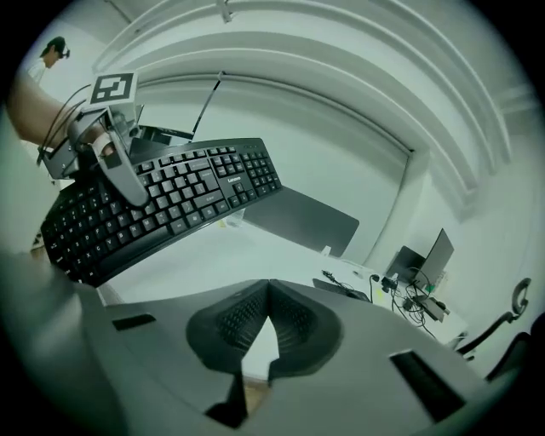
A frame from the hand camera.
[request] how far away is pixel (248, 261) from the camera in this shot
[A] 38.2 cm
[B] 18.2 cm
[C] 26.3 cm
[reply] [A]
[request] From this vantage point, how far off is pixel (186, 216)?
[A] 26.5 cm
[B] 16.3 cm
[reply] [B]
[request] Is the camera closer to pixel (203, 212) than to pixel (240, 127)?
[A] Yes
[B] No
[reply] [A]
[request] Which one's further back, pixel (326, 152) or pixel (256, 180)?
[A] pixel (256, 180)
[B] pixel (326, 152)
[reply] [B]
[request] Need depth of pixel (364, 251) from the camera.
[A] 292.2 cm
[B] 92.1 cm
[C] 164.1 cm
[reply] [B]
